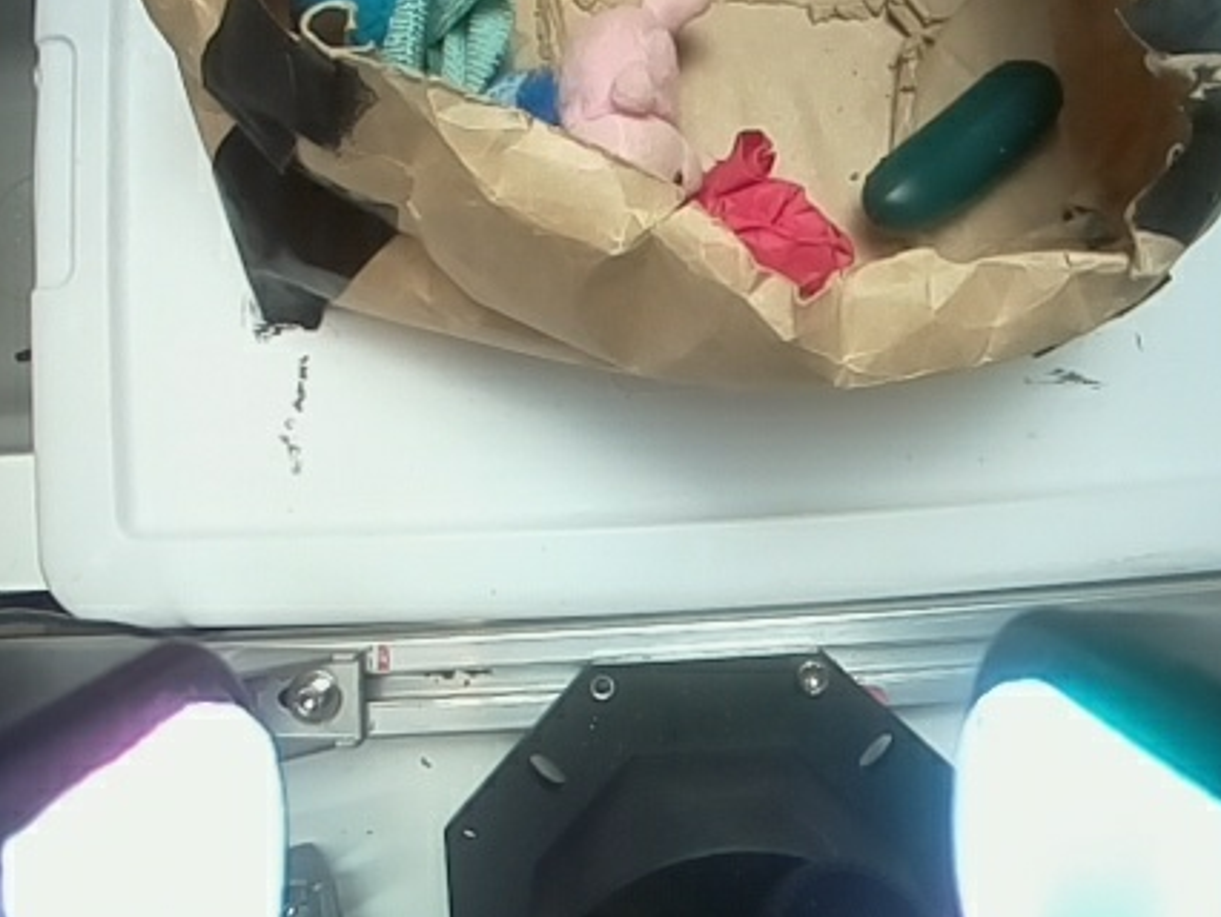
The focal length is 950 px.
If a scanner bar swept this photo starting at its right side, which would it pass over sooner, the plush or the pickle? the pickle
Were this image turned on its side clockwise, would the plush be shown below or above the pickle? above
